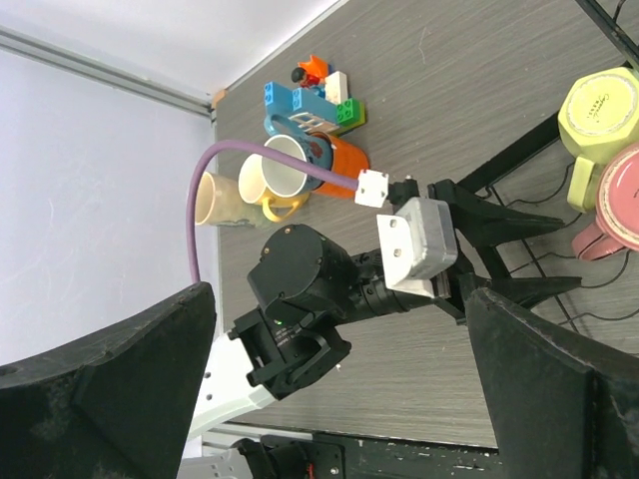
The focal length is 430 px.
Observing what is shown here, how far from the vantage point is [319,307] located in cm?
31.7

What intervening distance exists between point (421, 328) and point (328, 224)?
23.9 centimetres

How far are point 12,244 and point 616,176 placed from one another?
87.6 centimetres

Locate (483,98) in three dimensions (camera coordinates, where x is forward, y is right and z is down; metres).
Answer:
(0.537, 0.209, -0.180)

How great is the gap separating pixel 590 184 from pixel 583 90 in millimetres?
81

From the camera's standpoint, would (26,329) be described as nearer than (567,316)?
No

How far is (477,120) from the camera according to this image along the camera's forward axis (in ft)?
1.77

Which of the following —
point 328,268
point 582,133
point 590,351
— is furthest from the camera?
point 582,133

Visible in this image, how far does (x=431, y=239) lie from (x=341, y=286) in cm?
9.2

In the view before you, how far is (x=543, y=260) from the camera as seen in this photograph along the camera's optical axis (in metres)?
0.45

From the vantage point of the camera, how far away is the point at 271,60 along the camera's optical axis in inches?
34.88

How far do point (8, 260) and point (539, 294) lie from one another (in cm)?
81.9

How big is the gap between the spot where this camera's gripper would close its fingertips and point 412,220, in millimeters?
115

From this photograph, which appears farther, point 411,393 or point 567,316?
point 411,393

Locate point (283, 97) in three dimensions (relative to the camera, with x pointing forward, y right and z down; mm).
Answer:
(617, -50, -201)

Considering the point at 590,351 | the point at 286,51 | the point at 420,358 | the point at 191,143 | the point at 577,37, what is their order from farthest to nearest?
the point at 191,143 > the point at 286,51 > the point at 420,358 > the point at 577,37 > the point at 590,351

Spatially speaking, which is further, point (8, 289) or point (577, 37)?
point (8, 289)

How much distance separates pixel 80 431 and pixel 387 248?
20.9 centimetres

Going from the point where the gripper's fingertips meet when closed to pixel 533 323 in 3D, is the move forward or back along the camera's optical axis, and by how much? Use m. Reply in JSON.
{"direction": "back", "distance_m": 0.048}

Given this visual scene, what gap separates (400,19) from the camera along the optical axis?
648 millimetres

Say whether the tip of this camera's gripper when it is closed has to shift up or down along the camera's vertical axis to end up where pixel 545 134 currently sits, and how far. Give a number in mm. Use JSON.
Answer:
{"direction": "up", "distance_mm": 128}

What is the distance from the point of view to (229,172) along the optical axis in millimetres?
954

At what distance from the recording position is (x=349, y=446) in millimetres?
633

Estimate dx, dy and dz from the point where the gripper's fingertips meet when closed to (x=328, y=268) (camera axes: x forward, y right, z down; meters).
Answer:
(0.147, 0.000, 0.000)

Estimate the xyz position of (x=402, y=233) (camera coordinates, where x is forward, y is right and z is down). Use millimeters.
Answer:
(254, 50, -4)

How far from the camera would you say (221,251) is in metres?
0.94

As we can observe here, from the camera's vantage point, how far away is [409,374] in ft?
1.89
